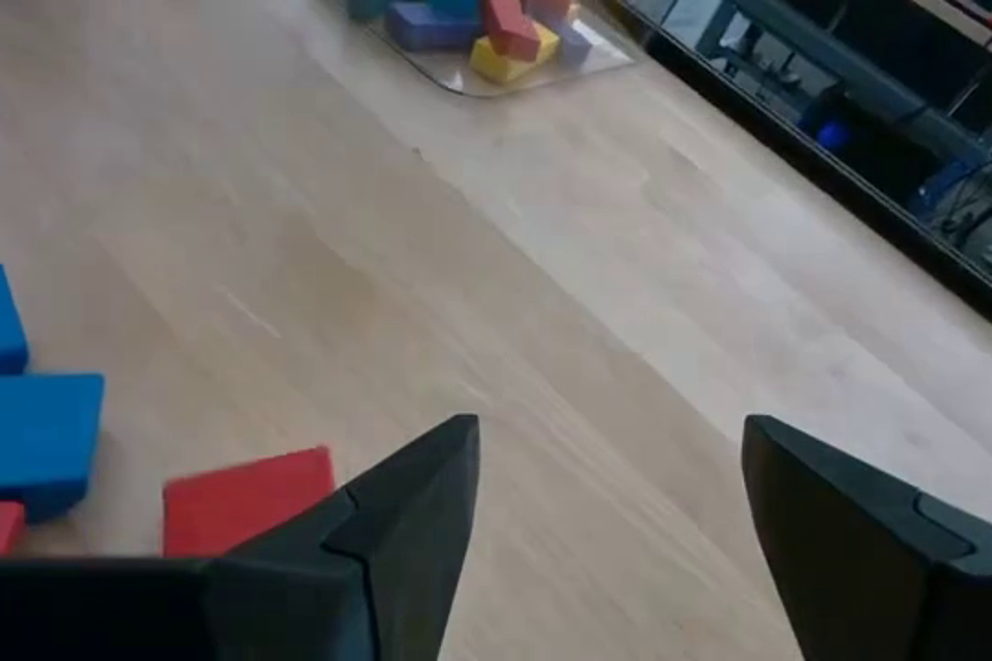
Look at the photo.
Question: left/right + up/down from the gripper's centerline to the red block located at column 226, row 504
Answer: 9.0 centimetres to the left, then 3.3 centimetres down

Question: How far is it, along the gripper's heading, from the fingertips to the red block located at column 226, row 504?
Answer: roughly 2.3 centimetres

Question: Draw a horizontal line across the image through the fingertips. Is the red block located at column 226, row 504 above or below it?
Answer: below

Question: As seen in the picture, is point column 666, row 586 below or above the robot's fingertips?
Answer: below

